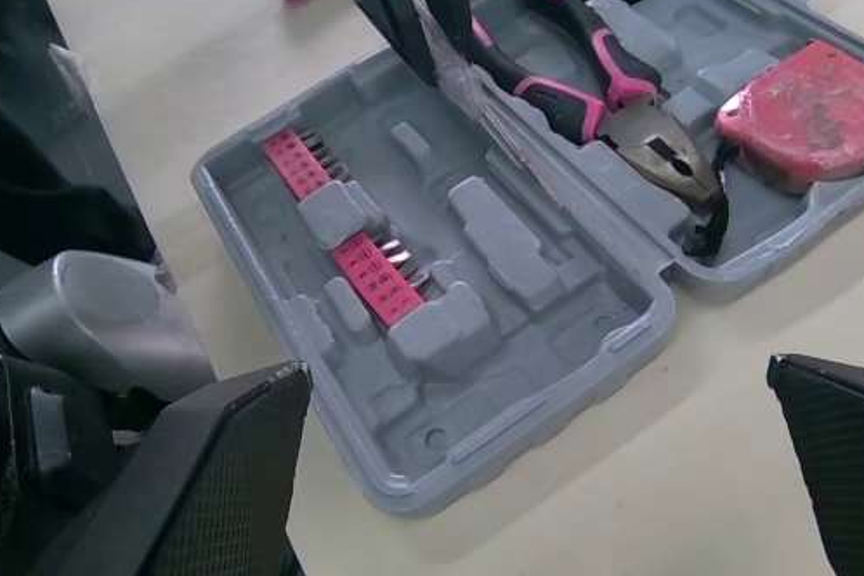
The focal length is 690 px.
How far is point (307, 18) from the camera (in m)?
0.387
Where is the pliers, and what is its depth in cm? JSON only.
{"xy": [634, 122], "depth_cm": 27.1}
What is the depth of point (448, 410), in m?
0.235
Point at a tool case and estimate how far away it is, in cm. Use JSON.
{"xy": [549, 248], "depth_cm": 25.5}
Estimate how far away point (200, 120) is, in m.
0.359
